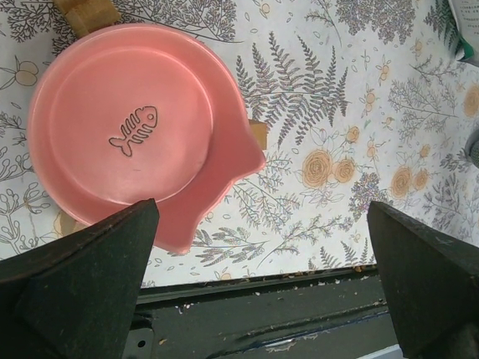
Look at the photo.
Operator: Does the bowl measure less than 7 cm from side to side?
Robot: No.
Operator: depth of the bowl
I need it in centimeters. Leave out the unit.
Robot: 23.2
